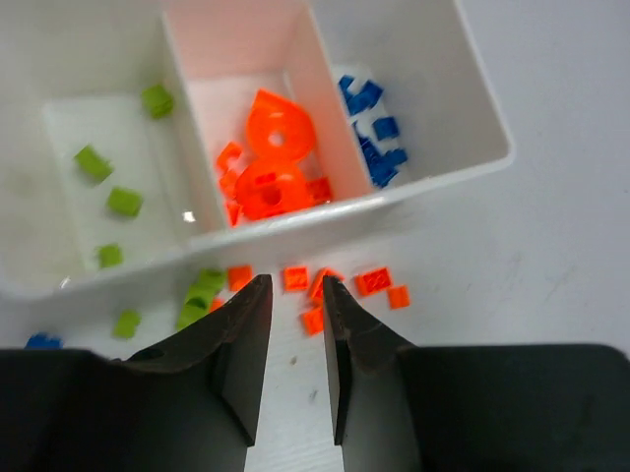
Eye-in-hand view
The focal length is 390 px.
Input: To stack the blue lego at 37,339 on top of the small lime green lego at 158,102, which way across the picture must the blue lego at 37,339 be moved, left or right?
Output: right
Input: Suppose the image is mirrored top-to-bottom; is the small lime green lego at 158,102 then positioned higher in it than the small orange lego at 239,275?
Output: no
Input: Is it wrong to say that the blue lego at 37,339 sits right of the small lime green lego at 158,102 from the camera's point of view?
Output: yes
